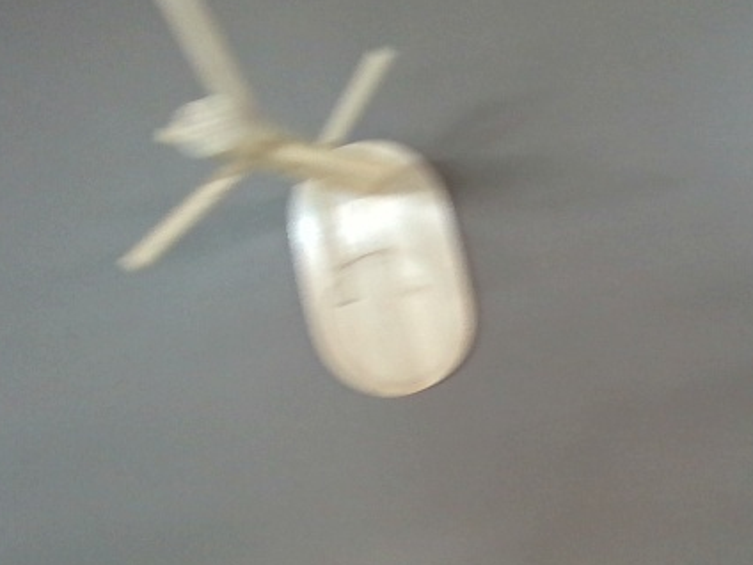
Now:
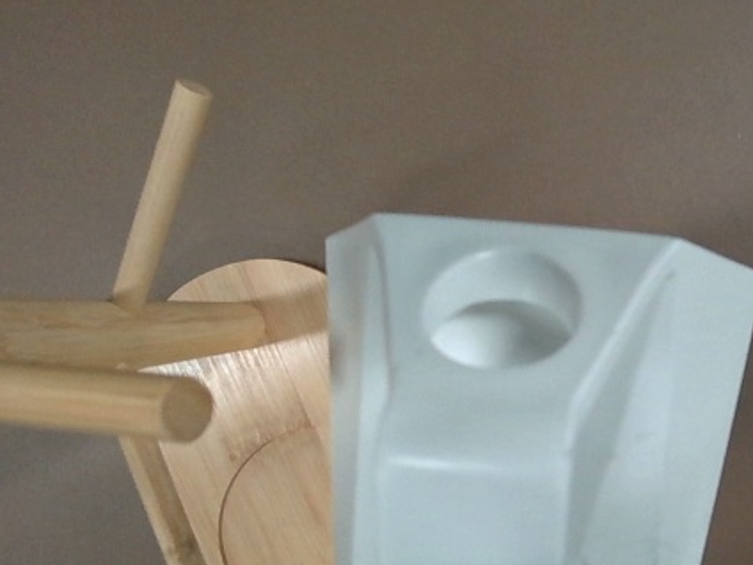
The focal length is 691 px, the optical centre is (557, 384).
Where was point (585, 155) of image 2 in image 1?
[585, 113]
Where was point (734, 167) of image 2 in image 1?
[679, 136]
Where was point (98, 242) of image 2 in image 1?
[281, 118]
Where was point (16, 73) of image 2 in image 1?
[252, 8]
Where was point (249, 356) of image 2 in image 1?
[360, 202]
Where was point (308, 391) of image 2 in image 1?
[391, 231]
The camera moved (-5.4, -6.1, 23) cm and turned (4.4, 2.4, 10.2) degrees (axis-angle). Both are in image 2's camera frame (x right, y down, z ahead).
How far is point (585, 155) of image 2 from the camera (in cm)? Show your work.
Same point in image 1: (585, 113)
Lens distortion: small
With the camera's turn undone = (585, 113) rotated by (-4.4, -2.4, -10.2) degrees = (513, 174)
Parallax in x = 513 - 585 = -72 px
Pixels from centre = 513 - 557 = -44 px
Depth = (focal length · move right - pixels from centre · move ahead) / parallax = (691 · (-5.4) - (-44) · 23) / (-72) = (-3731.4 - (-1012)) / (-72) = -2719.4 / (-72) = 37.8 cm
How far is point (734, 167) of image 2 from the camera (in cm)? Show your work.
Same point in image 1: (679, 136)
Lens distortion: small
With the camera's turn undone = (679, 136) rotated by (-4.4, -2.4, -10.2) degrees = (607, 181)
Parallax in x = 607 - 734 = -127 px
Pixels from centre = 607 - 557 = 50 px
Depth = (focal length · move right - pixels from centre · move ahead) / parallax = (691 · (-5.4) - 50 · 23) / (-127) = (-3731.4 - 1150) / (-127) = -4881.4 / (-127) = 38.4 cm
